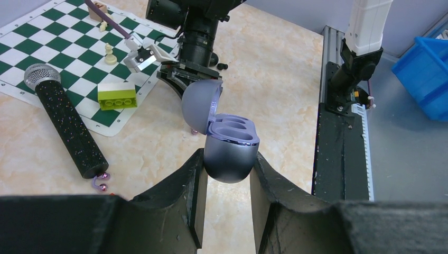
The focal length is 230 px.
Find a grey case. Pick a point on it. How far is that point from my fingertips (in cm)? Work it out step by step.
Where the fingertips would meet: at (227, 156), depth ≈ 14.9 cm
Grey case: at (232, 140), depth ≈ 10.5 cm
Forward = object depth − fingertip depth = 10.5 − 14.9 = -4.4 cm
Right of the fingertips ≈ 0.2 cm
Down from the fingertips ≈ -1.3 cm
Straight-line distance = √(forward² + right² + down²) = √((-4.4)² + 0.2² + (-1.3)²) = 4.6 cm
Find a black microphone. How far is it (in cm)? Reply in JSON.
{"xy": [42, 76], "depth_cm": 38.1}
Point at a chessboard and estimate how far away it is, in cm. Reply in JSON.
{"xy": [55, 37], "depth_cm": 49.1}
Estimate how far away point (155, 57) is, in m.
0.36
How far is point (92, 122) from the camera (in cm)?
40.6
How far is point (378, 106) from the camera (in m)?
0.63
